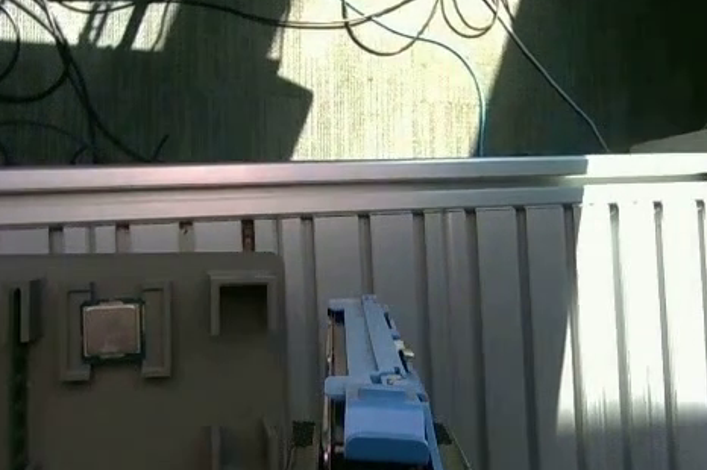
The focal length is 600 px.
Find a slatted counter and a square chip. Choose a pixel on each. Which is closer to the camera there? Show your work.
Slatted counter: at (644, 343), depth: about 46.1 cm
Square chip: at (109, 331), depth: about 36.0 cm
Comparison: 36.0 < 46.1
Closer to the camera: square chip
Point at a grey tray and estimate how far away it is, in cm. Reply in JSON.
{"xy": [181, 452], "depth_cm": 37.4}
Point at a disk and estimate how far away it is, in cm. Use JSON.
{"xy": [373, 396], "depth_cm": 13.5}
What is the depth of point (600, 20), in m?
1.45
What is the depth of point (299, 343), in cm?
40.5
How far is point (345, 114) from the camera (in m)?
1.32
